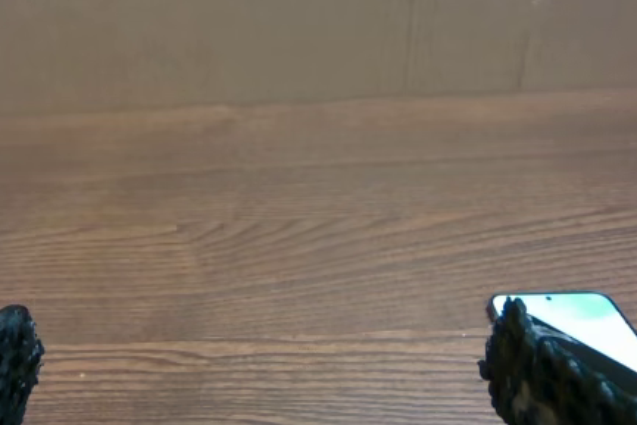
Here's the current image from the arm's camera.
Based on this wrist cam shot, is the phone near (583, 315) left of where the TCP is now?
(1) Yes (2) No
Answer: (2)
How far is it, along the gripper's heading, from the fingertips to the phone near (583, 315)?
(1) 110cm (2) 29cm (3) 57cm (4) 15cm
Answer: (4)
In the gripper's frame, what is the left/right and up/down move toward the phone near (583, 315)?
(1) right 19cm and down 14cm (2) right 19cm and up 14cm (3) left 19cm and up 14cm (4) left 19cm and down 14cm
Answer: (1)
